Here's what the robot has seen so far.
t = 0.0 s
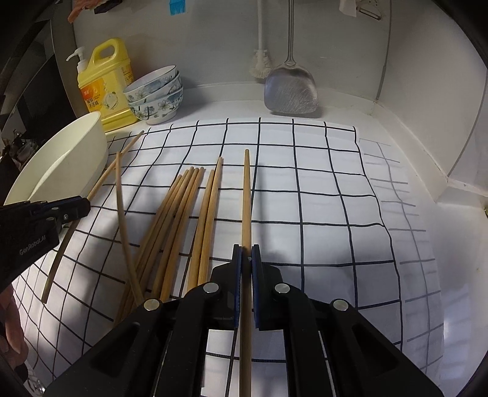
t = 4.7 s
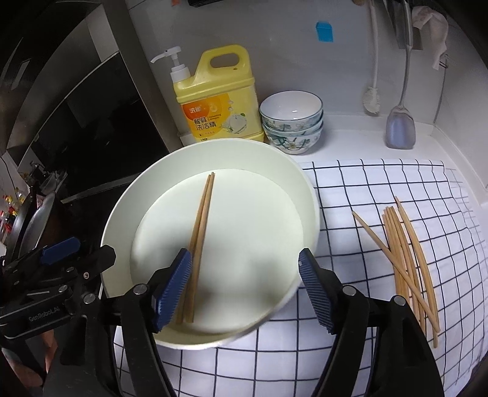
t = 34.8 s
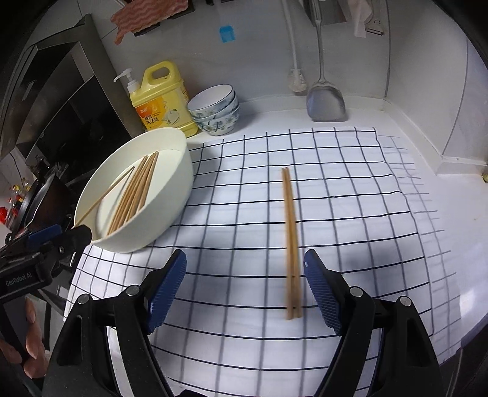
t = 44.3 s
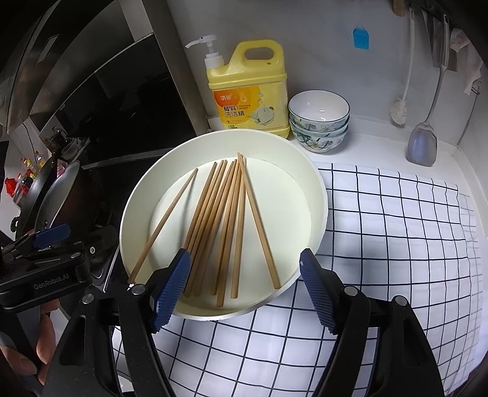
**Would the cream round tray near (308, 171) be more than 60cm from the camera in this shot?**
nope

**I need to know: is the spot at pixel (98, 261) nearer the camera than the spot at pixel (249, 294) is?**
nope

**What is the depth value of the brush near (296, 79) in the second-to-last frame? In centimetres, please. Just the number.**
37.0

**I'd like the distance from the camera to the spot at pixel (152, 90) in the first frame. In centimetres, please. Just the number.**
24.8

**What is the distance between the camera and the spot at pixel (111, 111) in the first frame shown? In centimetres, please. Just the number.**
29.8

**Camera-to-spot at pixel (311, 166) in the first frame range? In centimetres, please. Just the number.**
21.3

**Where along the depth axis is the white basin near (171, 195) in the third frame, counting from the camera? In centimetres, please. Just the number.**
26.0

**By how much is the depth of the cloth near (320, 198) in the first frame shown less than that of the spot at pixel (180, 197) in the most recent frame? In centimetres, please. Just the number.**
13.7

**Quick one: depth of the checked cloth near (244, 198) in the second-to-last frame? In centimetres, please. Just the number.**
30.1

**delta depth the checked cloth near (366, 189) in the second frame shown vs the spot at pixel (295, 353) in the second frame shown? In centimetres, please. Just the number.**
10.8

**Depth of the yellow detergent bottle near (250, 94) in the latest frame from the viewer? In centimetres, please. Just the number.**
28.4

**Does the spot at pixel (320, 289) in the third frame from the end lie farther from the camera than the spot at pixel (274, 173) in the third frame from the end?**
nope

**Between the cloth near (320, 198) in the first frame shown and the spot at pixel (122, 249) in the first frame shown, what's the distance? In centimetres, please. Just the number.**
20.8

